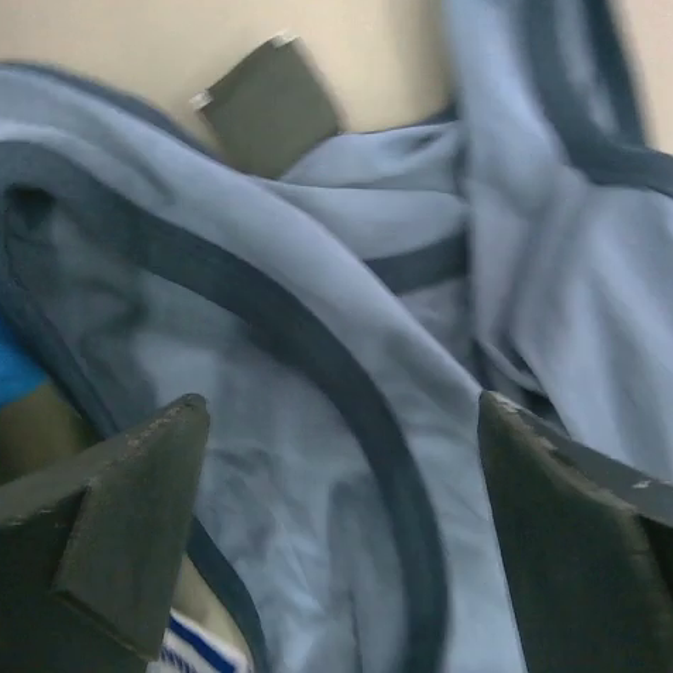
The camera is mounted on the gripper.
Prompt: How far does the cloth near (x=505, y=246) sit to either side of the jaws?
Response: Right by 0.058m

